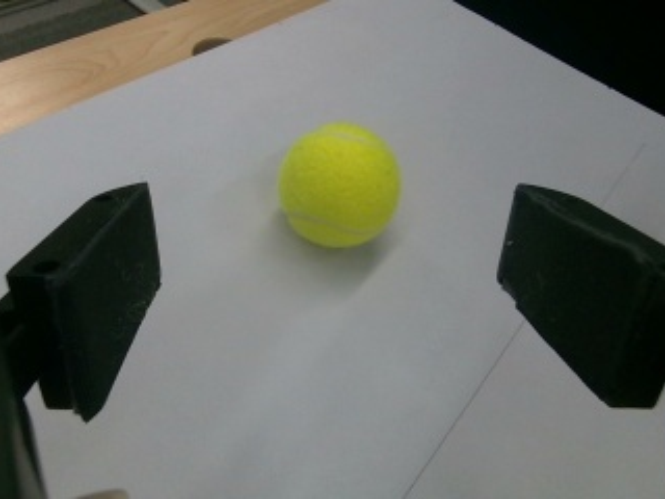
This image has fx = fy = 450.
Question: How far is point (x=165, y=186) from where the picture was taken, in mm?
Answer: approximately 267 mm

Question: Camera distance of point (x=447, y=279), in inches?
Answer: approximately 10.6 in

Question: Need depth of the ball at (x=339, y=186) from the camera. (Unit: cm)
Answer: approximately 21.8 cm

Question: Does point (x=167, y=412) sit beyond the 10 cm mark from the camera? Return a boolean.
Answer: true

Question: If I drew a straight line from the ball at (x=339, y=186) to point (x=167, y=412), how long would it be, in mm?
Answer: approximately 130 mm

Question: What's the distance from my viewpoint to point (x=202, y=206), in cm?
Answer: approximately 26.4 cm

